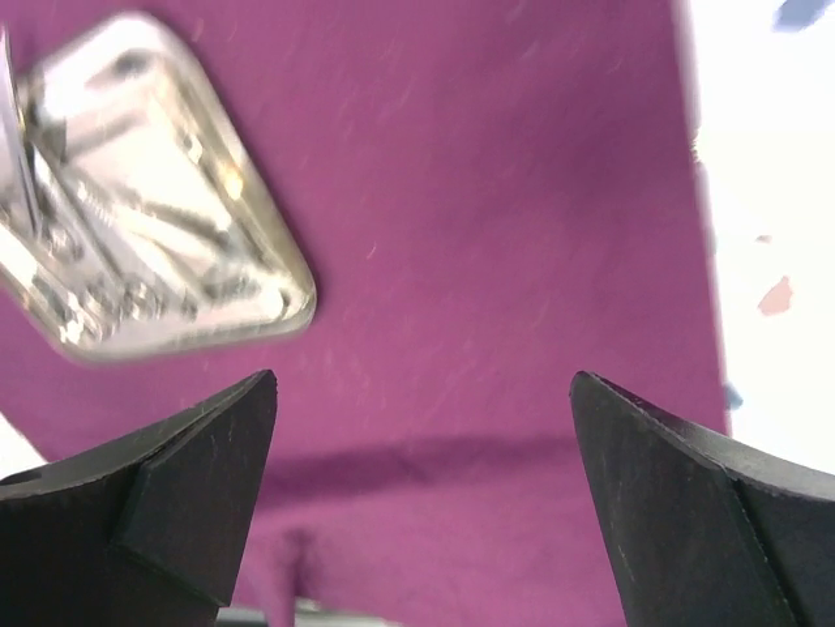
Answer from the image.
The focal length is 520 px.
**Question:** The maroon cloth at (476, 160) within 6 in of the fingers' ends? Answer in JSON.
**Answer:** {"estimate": true}

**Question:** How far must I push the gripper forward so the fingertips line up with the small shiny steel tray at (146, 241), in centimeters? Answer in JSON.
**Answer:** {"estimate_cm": 14.1}

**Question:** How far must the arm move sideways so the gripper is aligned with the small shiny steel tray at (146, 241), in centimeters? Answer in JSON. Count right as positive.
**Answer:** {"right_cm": -16.1}

